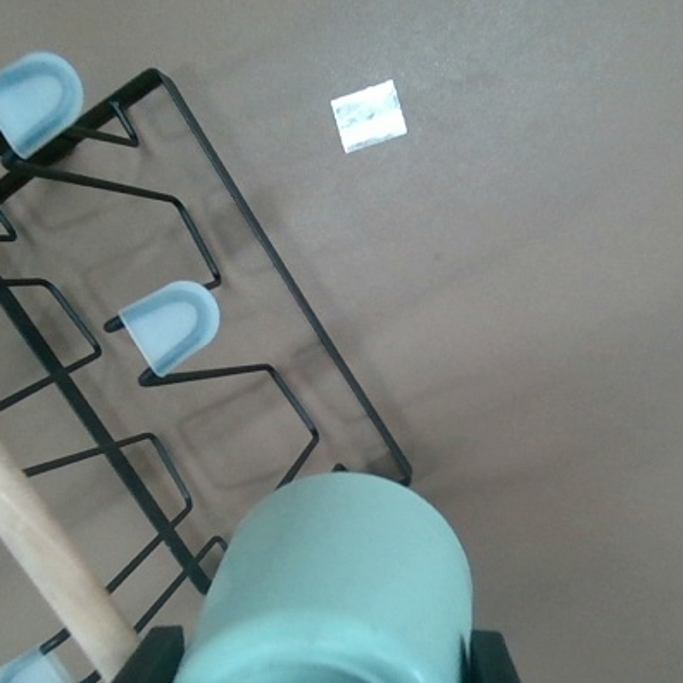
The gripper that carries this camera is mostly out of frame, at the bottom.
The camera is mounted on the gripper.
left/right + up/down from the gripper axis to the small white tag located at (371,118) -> It's 1.1 centimeters to the right and 17.9 centimeters up in the gripper's frame.
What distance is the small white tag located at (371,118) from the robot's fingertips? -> That's about 24.1 centimeters.
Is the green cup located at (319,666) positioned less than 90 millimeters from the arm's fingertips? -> Yes
